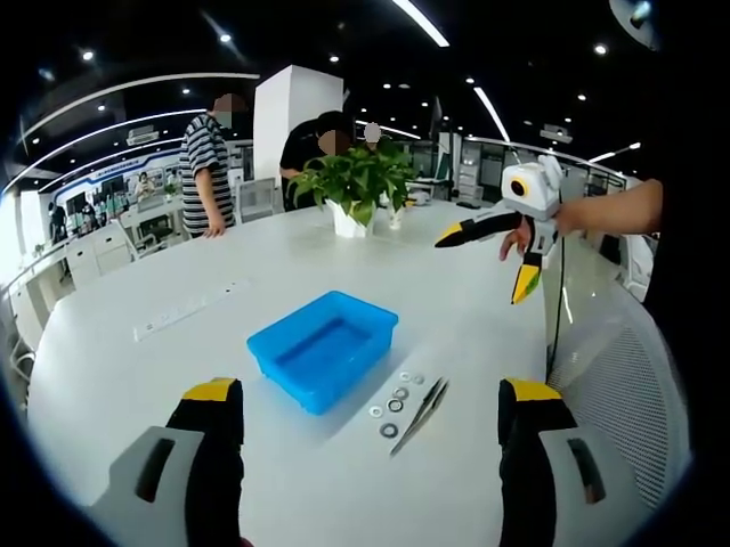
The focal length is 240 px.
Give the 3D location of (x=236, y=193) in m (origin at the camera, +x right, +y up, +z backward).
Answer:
(-1.390, 0.859, -2.156)

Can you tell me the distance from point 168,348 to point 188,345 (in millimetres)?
43

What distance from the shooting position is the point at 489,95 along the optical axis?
301.5 cm

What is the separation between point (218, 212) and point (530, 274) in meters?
1.09

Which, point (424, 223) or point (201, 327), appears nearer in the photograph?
point (201, 327)

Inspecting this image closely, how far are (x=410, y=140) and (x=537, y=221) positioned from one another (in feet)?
18.11

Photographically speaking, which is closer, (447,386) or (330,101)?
(447,386)

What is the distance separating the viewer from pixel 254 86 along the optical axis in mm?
2929

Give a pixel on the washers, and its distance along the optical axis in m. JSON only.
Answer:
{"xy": [396, 405], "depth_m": 0.243}

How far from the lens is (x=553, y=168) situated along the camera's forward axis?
209 millimetres

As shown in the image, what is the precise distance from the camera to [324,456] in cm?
18.1

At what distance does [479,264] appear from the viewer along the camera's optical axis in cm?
61.9

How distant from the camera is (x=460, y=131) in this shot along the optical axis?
4654 mm

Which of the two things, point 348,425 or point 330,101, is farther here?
point 330,101

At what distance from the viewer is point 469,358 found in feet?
1.01

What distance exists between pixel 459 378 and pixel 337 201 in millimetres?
549

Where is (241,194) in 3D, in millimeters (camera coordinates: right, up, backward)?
(-1367, 862, -2218)

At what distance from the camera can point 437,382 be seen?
0.27 metres
